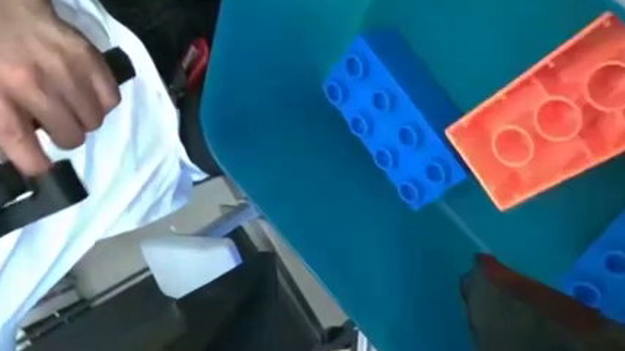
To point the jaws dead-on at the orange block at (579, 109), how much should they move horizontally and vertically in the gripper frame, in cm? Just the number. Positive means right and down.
[5.9, -3.0]
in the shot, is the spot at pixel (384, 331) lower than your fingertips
yes
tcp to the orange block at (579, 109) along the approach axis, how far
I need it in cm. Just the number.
3.4
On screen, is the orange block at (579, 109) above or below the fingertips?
above
